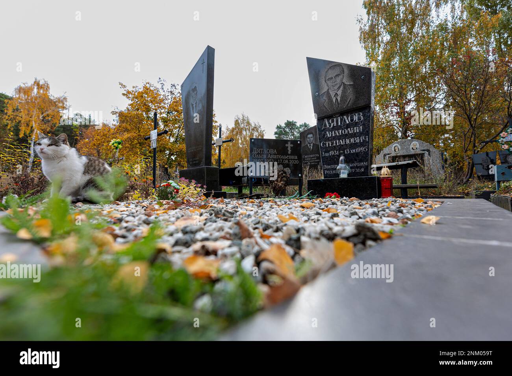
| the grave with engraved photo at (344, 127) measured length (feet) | 3.3 |
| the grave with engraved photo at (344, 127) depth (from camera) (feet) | 7.2 |
